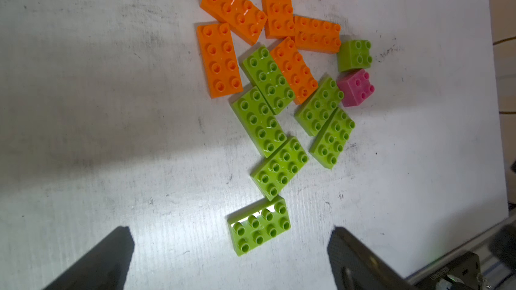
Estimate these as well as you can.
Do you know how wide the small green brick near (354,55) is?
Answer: 36 mm.
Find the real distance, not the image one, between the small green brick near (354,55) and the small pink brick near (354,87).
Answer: 35 mm.
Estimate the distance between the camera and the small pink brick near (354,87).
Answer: 235 mm.
